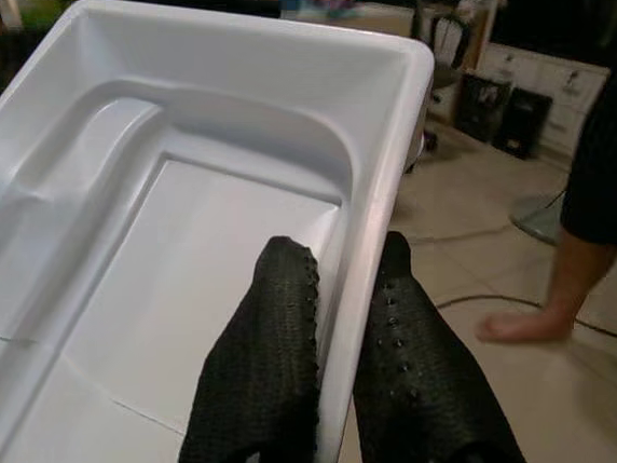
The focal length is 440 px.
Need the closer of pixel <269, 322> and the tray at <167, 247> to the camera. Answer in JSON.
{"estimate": "pixel <269, 322>"}
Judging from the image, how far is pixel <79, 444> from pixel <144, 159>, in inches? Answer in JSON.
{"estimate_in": 3.3}
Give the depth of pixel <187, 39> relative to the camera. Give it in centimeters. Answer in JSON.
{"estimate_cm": 12.3}
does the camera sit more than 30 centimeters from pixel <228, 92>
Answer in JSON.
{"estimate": false}
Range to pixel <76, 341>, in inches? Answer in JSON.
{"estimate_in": 5.1}
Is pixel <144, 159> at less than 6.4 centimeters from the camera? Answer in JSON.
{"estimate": false}
